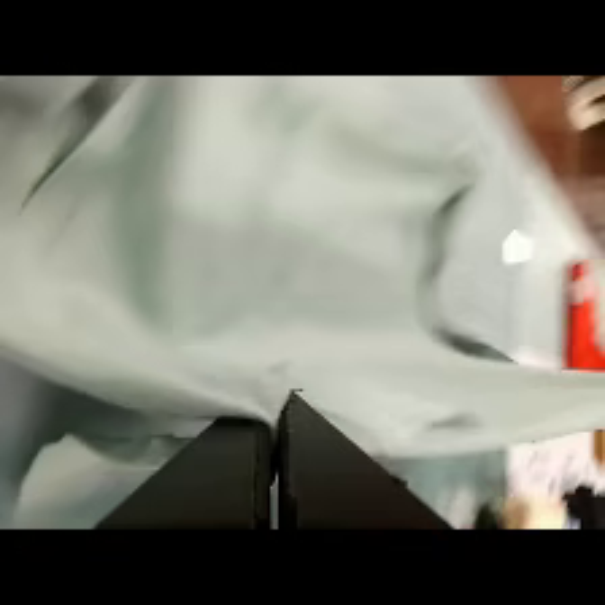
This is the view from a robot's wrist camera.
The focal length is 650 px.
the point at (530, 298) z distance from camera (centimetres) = 103.7
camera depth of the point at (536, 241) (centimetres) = 106.2
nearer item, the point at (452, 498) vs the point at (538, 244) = point at (452, 498)
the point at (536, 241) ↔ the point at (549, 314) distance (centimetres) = 14.8
